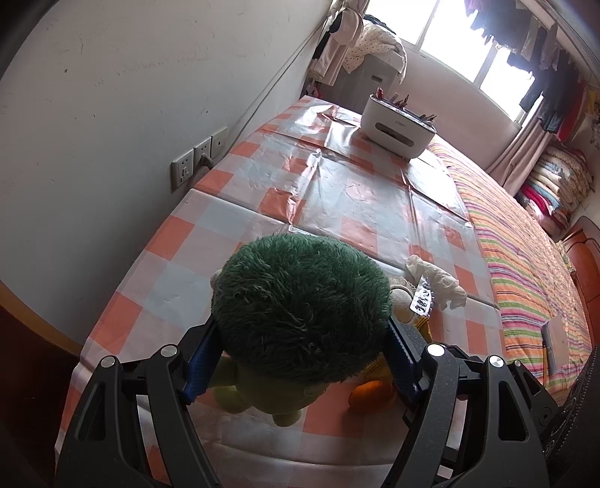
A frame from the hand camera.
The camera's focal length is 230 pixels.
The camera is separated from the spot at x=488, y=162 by 76 inches.
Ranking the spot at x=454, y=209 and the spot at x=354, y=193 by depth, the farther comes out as the spot at x=454, y=209.
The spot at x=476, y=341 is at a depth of 10 inches.
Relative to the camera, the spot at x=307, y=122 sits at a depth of 21 inches.
